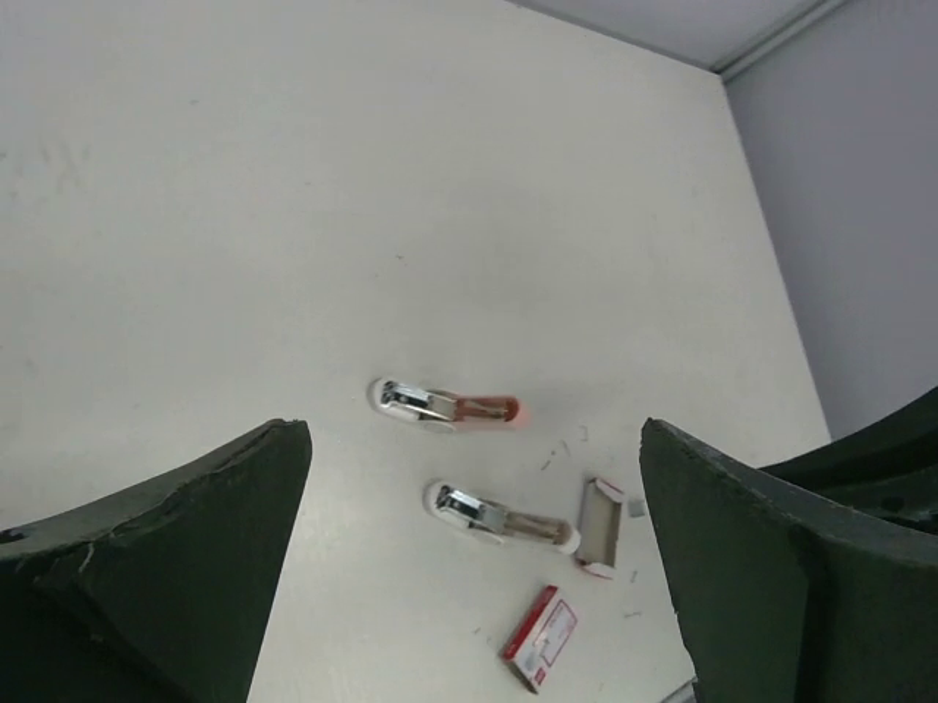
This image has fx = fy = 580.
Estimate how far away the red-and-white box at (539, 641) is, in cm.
42.2
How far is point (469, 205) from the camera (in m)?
0.51
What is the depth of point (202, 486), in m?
0.10
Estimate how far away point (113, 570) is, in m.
0.07
